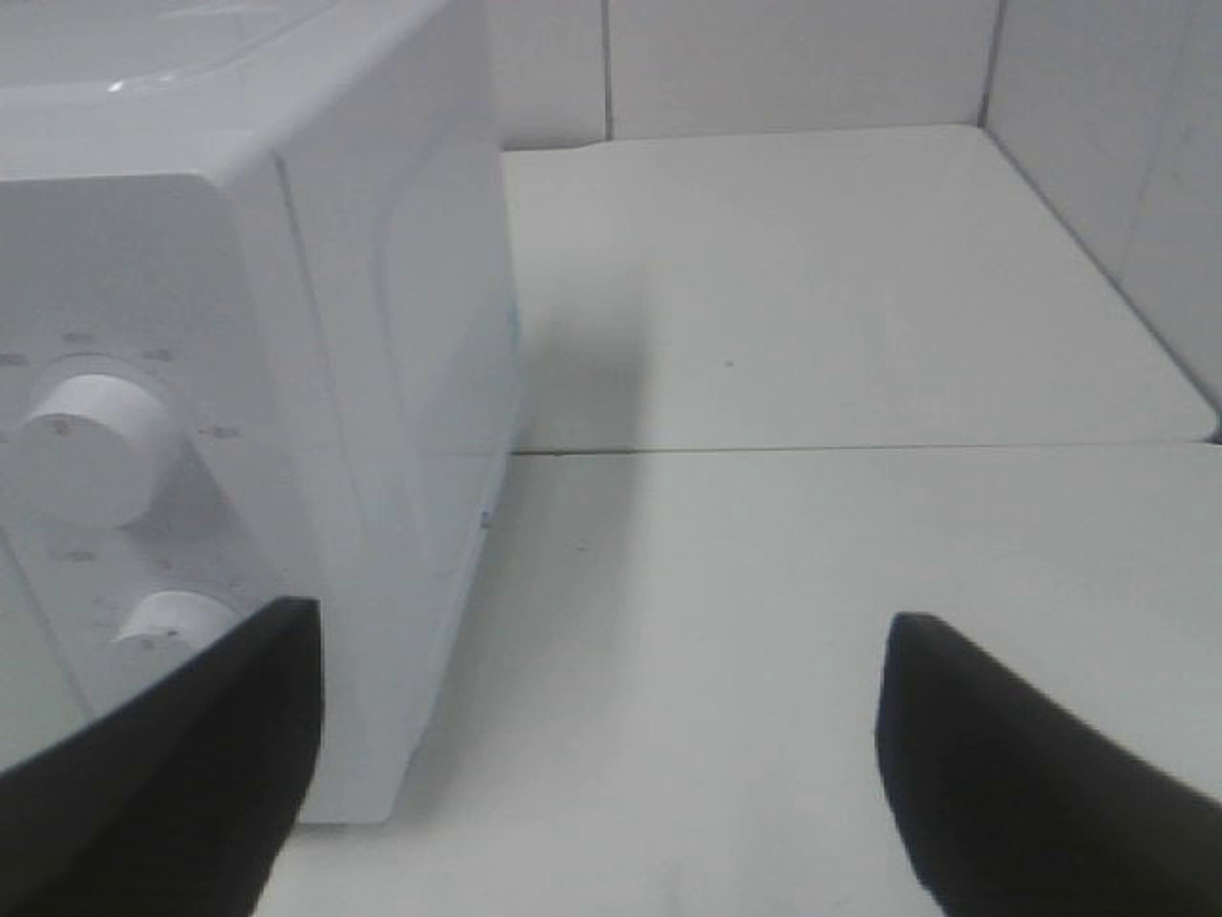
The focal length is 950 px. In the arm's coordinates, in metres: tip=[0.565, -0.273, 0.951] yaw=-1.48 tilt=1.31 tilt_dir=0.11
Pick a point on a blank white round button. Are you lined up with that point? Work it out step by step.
Blank white round button: at (100, 444)
Going straight down, the gripper lands: below the picture
Gap right in the picture ≈ -0.127 m
Gap up in the picture ≈ 0.114 m
Picture right, in the arm's axes = (cos(yaw), sin(yaw)) = (cos(-1.48), sin(-1.48)) = (0.091, -0.996)
Picture up, in the arm's axes = (-sin(yaw), cos(yaw)) = (0.996, 0.091)
Move = gap right × picture right + gap up × picture up = -0.127 × (0.091, -0.996) + 0.114 × (0.996, 0.091) = (0.102, 0.137) m
Goal = tip + move = (0.565, -0.273) + (0.102, 0.137) = (0.667, -0.136) m
Length of the move = √(0.102² + 0.137²) = 0.171 m
Lined up (within 0.02 m)? 0.171 ≥ 0.02, so no
